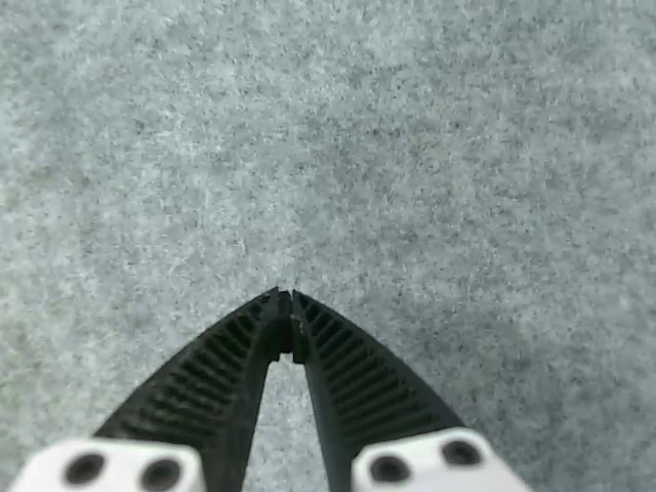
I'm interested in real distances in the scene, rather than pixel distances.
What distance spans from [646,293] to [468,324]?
0.180 feet

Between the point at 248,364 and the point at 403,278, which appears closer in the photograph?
the point at 248,364

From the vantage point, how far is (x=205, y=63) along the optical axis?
14.3cm

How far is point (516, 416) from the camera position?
0.14m

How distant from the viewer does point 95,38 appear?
142mm

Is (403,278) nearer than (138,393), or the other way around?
(138,393)

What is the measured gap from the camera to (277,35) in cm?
14.2

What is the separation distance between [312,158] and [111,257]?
0.07 meters

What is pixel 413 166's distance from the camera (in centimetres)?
14.3

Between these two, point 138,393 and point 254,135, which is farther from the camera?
point 254,135

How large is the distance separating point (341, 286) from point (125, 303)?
2.68 inches

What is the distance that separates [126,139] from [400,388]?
0.11 meters

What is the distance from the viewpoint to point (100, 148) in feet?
0.47

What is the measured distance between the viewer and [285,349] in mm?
123

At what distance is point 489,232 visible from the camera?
5.67 inches

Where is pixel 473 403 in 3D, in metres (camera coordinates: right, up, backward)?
(0.047, -0.051, -0.145)

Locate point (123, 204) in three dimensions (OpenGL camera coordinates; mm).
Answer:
(-62, 11, -145)

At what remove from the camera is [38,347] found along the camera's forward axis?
0.488 feet

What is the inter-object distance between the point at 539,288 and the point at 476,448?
0.08 metres

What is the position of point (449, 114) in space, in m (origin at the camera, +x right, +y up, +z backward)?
(0.039, 0.038, -0.143)

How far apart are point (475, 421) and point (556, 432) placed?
25 mm
